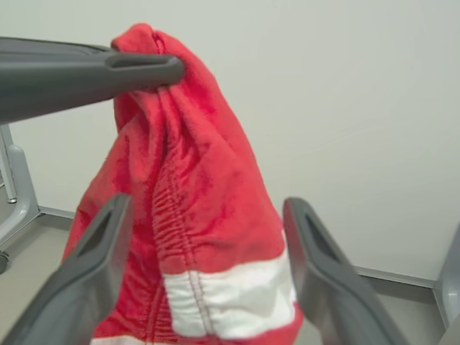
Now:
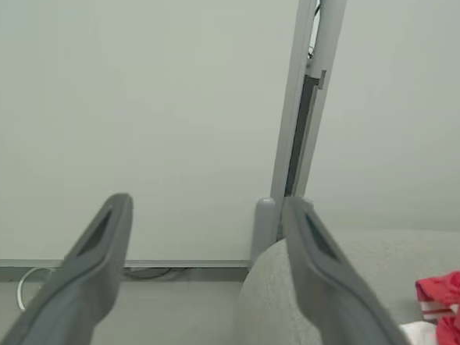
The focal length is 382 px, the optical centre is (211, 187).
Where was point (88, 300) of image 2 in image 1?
on the gripper
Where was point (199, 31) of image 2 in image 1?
[434, 16]
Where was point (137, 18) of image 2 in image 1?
[363, 0]
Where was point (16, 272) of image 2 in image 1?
hidden
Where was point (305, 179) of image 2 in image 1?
out of view
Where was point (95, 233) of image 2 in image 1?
on the gripper
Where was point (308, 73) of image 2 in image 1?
out of view
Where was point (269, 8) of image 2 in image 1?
out of view
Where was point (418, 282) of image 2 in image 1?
out of view
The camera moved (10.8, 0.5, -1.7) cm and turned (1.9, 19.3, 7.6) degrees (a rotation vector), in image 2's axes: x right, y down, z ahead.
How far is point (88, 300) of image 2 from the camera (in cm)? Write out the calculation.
Same point in image 1: it moves with the camera, so can't triangulate
Estimated depth ≈ 8.0 cm
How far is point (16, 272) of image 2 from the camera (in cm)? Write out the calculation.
Same point in image 1: hidden, so can't triangulate
Estimated depth ≈ 88.9 cm
